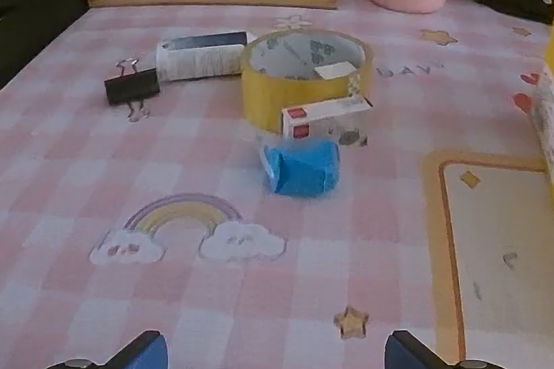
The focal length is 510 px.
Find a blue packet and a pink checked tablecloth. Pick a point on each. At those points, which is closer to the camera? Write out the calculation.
Blue packet: pixel (299, 168), depth ~ 28.0 cm
Pink checked tablecloth: pixel (55, 177), depth ~ 31.3 cm
Comparison: 28.0 < 31.3
Closer to the camera: blue packet
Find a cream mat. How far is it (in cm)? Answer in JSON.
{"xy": [494, 245], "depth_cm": 26.1}
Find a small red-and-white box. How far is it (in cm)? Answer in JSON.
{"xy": [325, 115], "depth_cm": 29.8}
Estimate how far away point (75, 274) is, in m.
0.255
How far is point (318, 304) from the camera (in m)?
0.239
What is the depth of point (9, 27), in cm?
46.1
